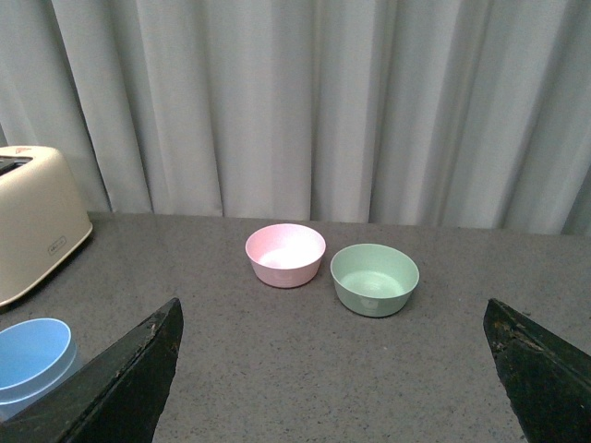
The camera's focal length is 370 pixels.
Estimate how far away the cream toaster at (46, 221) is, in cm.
57.2
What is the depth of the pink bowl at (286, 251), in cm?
56.2
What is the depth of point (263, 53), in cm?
55.4
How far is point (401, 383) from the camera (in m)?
0.397
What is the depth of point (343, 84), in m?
0.587
